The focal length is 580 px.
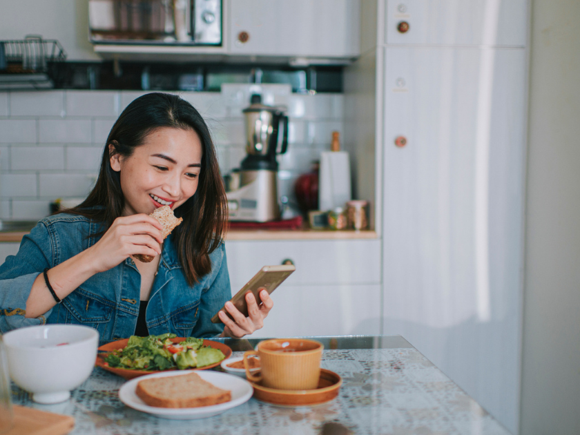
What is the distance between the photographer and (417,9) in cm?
235

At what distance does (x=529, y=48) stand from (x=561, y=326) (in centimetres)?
111

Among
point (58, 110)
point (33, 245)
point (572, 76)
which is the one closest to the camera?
point (33, 245)

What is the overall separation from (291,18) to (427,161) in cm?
85

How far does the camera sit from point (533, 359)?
93.6 inches

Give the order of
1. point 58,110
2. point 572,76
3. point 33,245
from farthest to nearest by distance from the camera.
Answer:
point 58,110
point 572,76
point 33,245

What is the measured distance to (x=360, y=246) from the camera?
2.36 meters

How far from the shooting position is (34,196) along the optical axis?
2.73m

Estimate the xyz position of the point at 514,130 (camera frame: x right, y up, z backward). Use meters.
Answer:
(0.92, 0.36, -2.40)

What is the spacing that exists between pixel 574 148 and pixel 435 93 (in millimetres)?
570

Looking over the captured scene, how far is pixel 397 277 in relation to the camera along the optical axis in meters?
2.39

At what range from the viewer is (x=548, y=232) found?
225 centimetres

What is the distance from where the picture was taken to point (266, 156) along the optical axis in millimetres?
2529

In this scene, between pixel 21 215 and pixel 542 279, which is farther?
pixel 21 215

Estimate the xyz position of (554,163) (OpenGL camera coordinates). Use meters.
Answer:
(1.00, 0.20, -2.22)

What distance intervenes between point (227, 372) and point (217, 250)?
0.66 m

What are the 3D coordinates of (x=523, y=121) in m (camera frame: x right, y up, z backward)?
(0.96, 0.39, -2.40)

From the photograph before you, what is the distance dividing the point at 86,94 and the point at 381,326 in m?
1.73

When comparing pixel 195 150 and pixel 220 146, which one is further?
pixel 220 146

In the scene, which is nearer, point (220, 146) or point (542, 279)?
point (542, 279)

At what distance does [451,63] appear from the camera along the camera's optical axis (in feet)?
7.77

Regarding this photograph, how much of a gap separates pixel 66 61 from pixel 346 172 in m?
1.43

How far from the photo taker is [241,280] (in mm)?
2305
